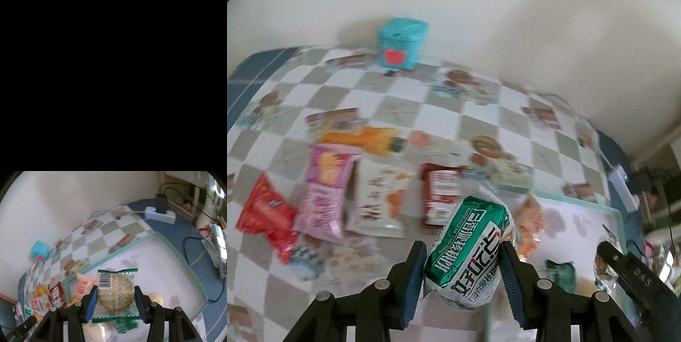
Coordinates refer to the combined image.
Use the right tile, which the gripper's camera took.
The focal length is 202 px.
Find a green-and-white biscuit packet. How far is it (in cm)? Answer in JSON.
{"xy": [472, 247], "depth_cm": 10.0}
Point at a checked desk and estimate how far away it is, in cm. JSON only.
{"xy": [396, 106], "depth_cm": 28.4}
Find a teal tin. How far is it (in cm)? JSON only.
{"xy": [400, 43], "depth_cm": 26.2}
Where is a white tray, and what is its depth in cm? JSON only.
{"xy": [577, 217], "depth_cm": 30.2}
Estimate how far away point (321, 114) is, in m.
0.24
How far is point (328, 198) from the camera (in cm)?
17.2
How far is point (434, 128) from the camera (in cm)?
28.7
